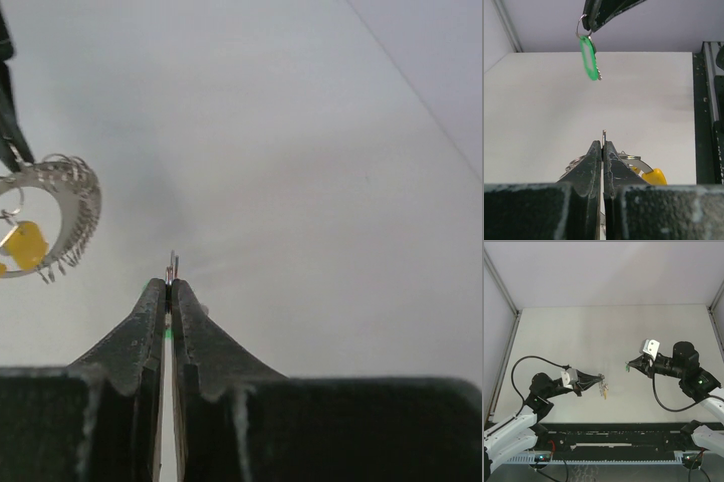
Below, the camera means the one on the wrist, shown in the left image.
Camera distance of the yellow key at pixel (x=28, y=244) in inches? Round it. 9 inches.
From this vantage point, how far off is point (x=416, y=241) in inches? Round it. 23 inches.
What's the depth of point (x=160, y=149) in this frame in inches? Round it. 20 inches.
depth of point (x=450, y=347)
Report lengths in inches. Round it. 20 inches.
distance from camera to point (x=481, y=107) in inches? Round it. 25 inches.
Tell me the distance between the camera and point (x=39, y=128). Report lengths in inches. Round it. 19 inches.
How much distance lies between the yellow key at pixel (x=28, y=244) and point (x=481, y=107), point to point in inches? Round it. 25 inches.
Taking depth into account, what's the distance between point (x=39, y=128) and point (x=248, y=97) in inches? Round it. 11 inches.
